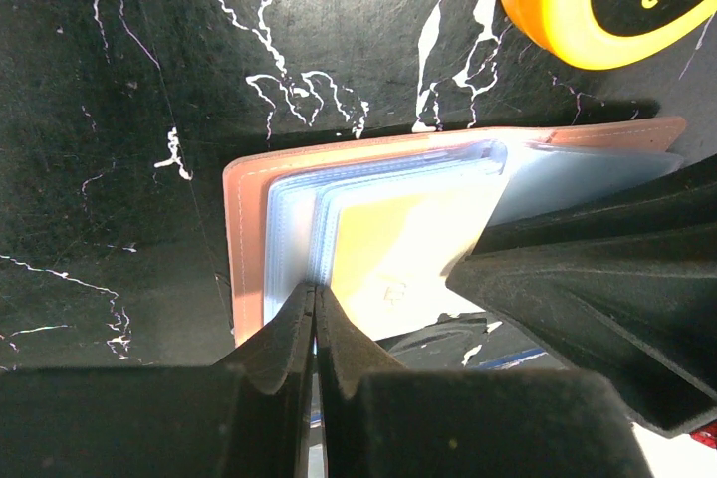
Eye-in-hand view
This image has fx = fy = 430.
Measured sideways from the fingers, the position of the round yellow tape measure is 62 mm right.
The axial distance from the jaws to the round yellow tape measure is 10 mm.
